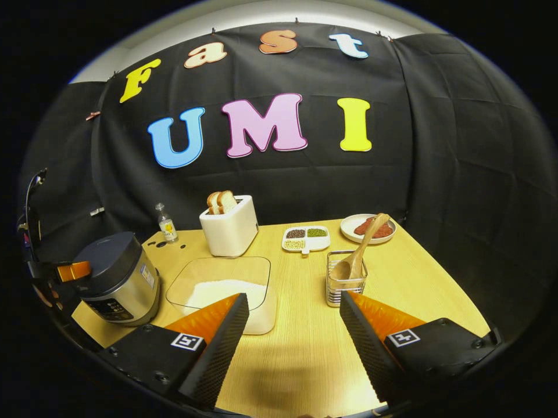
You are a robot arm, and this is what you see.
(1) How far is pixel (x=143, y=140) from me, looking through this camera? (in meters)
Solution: 0.704
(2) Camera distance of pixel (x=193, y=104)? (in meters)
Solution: 0.697
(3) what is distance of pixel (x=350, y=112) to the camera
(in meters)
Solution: 0.727
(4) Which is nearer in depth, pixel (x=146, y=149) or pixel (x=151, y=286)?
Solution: pixel (x=151, y=286)
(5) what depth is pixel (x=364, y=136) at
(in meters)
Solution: 0.765
